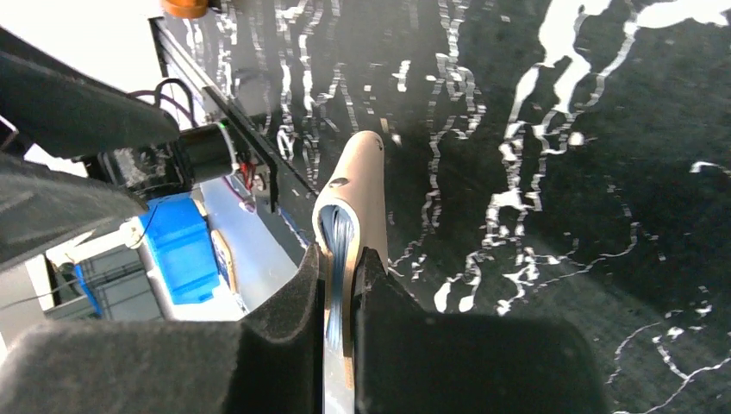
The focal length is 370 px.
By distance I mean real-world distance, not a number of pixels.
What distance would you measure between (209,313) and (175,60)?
65.4 cm

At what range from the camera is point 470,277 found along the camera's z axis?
0.651 ft

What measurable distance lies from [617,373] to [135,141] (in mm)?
202

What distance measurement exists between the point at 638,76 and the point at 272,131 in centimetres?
29.3

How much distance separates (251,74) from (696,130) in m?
0.331

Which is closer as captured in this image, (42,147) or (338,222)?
(338,222)

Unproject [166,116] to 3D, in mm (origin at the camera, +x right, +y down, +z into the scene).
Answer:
(-91, -43, 170)

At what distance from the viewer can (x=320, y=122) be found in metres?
0.271

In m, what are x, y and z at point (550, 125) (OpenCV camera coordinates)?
(0.067, -0.031, 0.136)

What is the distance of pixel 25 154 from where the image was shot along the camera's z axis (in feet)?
0.628

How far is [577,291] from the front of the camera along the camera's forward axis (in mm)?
149

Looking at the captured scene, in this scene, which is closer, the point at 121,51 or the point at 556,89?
the point at 556,89

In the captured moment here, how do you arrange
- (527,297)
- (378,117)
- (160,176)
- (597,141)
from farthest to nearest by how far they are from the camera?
(160,176)
(378,117)
(527,297)
(597,141)

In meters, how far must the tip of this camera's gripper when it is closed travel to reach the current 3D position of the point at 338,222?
0.023

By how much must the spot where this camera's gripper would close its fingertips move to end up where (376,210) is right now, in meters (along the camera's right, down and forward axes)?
(0.012, -0.018, 0.009)

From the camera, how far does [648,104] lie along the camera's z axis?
0.110m

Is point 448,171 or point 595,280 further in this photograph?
point 448,171

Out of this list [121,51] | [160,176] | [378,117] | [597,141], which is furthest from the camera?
[121,51]

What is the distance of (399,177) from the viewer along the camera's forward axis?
21.8cm

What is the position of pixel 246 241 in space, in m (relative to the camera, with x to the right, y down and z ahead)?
(-0.186, 0.047, 0.578)

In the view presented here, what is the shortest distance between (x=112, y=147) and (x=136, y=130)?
0.019m

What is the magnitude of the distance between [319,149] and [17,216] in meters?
0.182

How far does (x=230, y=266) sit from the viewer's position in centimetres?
74.3

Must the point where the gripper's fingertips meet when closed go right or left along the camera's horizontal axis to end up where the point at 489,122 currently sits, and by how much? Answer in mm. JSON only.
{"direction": "right", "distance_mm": 60}

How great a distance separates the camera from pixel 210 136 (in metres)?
0.412

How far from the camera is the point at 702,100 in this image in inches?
3.94

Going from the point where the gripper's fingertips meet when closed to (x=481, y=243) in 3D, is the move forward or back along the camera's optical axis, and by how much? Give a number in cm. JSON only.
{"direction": "forward", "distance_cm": 3.4}
